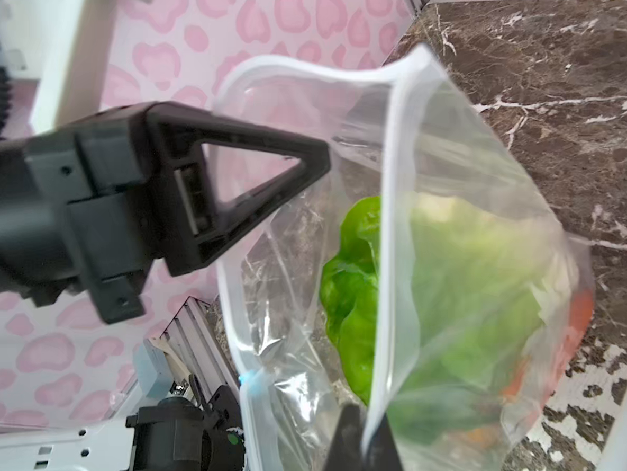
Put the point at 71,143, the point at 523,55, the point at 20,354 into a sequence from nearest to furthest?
the point at 71,143 < the point at 523,55 < the point at 20,354

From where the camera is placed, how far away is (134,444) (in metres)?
0.378

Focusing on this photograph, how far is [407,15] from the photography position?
731mm

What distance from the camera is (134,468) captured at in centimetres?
36.8

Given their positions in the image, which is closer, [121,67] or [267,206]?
[267,206]

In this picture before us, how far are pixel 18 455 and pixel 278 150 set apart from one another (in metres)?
0.360

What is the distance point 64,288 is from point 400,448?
5.94 inches

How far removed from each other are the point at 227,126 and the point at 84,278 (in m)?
0.074

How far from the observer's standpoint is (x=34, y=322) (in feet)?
2.004

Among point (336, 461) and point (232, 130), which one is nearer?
point (336, 461)

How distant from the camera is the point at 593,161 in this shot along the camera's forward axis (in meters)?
0.346

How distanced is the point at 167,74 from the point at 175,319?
1.337ft

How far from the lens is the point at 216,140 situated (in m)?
0.156

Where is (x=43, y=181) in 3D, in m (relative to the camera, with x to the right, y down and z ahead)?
(-0.081, -0.016, 0.121)

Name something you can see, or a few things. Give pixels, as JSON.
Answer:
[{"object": "zipper", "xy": [383, 232]}]

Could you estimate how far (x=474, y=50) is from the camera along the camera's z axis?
0.528 metres

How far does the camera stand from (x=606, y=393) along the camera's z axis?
0.883ft

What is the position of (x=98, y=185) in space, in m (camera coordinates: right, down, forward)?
(-0.069, -0.016, 0.127)
